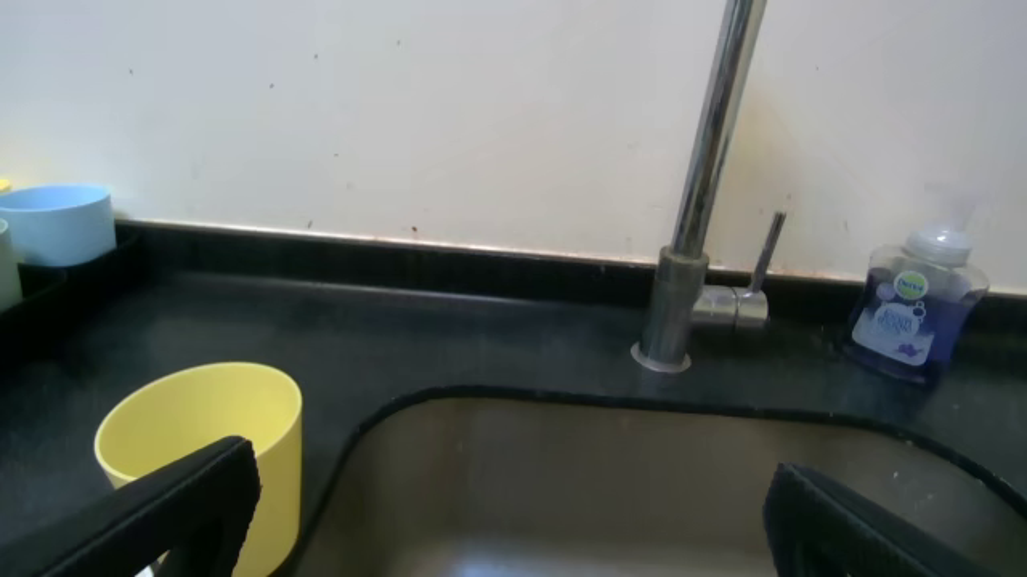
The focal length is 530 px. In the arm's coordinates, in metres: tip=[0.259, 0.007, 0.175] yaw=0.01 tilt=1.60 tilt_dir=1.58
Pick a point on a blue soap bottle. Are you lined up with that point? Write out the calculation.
Blue soap bottle: pixel (912, 305)
Where the gripper would land, going straight down: below the image
Gap right in the image ≈ 0.305 m
Gap up in the image ≈ 0.286 m
Image right, in the arm's axes = (cos(yaw), sin(yaw)) = (cos(0.01), sin(0.01)) = (1.000, 0.010)
Image up, in the arm's axes = (-sin(yaw), cos(yaw)) = (-0.010, 1.000)
Move = gap right · image right + gap up · image up = 0.305 · (1.000, 0.010) + 0.286 · (-0.010, 1.000) = (0.302, 0.289) m
Target = tip + move = (0.259, 0.007) + (0.302, 0.289) = (0.561, 0.296) m
Length of the move = √(0.302² + 0.289²) = 0.418 m
Lined up (within 0.02 m)? 0.418 ≥ 0.02, so no
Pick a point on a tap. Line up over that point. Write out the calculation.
Tap: pixel (705, 191)
Where the gripper would land, going straight down: below the image
Gap right in the image ≈ 0.127 m
Gap up in the image ≈ 0.280 m
Image right, in the arm's axes = (cos(yaw), sin(yaw)) = (cos(0.01), sin(0.01)) = (1.000, 0.010)
Image up, in the arm's axes = (-sin(yaw), cos(yaw)) = (-0.010, 1.000)
Move = gap right · image right + gap up · image up = 0.127 · (1.000, 0.010) + 0.280 · (-0.010, 1.000) = (0.124, 0.281) m
Target = tip + move = (0.259, 0.007) + (0.124, 0.281) = (0.383, 0.288) m
Length of the move = √(0.124² + 0.281²) = 0.307 m
Lined up before moving (within 0.02 m)? 0.307 ≥ 0.02, so no
